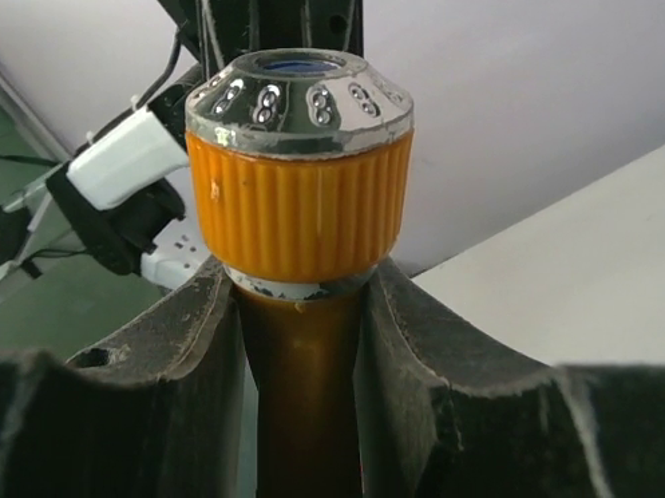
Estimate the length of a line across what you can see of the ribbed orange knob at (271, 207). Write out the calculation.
Actual size ≈ 3.5 cm
Endpoints: (197, 208), (402, 207)
Size in pixels = √((402 - 197)² + (208 - 207)²) = 205 px
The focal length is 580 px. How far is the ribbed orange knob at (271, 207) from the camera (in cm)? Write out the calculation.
Distance = focal length · actual size / size in pixels = 580 · 3.5 / 205 = 9.9 cm
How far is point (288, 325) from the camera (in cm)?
10.3
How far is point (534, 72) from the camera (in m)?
0.763
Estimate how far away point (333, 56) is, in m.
0.108
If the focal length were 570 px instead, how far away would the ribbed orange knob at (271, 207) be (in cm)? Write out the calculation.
Distance = focal length · actual size / size in pixels = 570 · 3.5 / 205 = 9.7 cm
